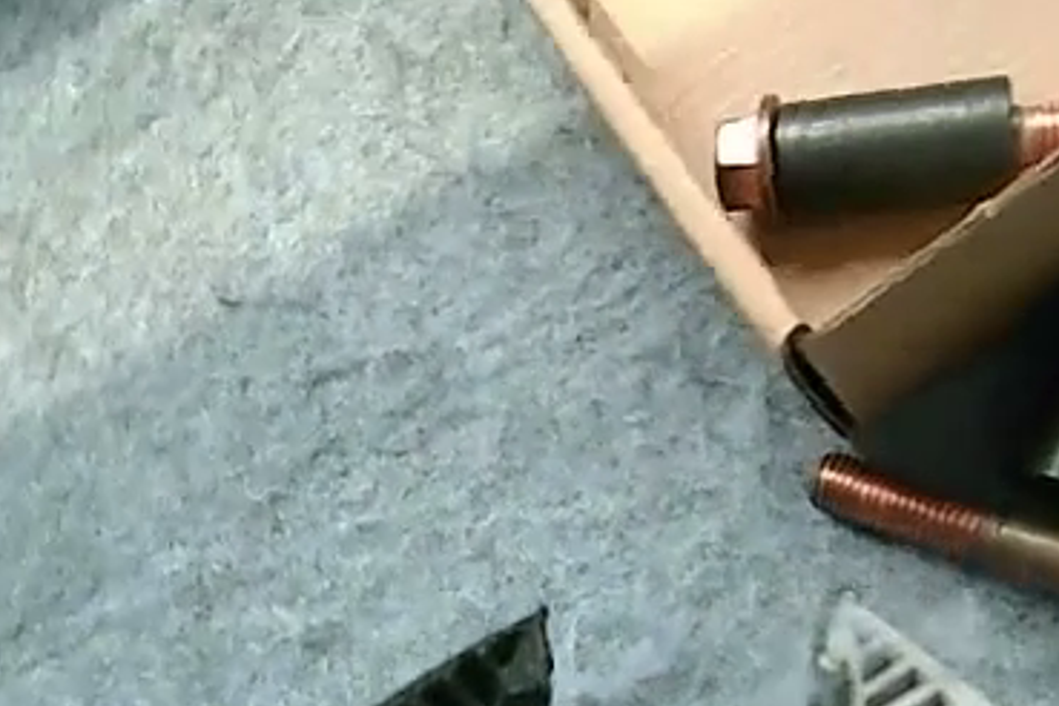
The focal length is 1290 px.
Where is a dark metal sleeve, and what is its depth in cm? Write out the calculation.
Pixel: (914, 147)
Edges: (773, 165), (1018, 135)
Apparent size = √((1018 - 773)² + (165 - 135)²) = 247 px
Physical size ≈ 3.5 cm
Distance from the camera = focal length · physical size / apparent size = 1290 · 3.5 / 247 = 18.3 cm
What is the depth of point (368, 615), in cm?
22.5
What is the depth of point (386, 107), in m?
0.246
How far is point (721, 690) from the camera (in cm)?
20.0
